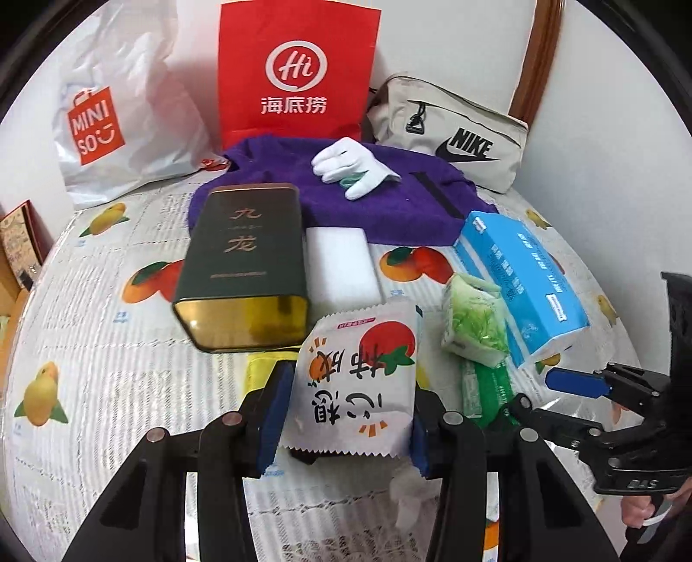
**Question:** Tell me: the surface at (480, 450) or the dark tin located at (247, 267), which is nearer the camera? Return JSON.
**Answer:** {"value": "surface at (480, 450)"}

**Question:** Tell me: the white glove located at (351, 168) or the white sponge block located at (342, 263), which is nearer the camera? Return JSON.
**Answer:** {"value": "white sponge block"}

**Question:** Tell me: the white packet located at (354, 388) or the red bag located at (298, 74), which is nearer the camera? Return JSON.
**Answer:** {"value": "white packet"}

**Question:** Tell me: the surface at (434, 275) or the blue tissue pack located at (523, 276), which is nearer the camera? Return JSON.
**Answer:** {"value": "blue tissue pack located at (523, 276)"}

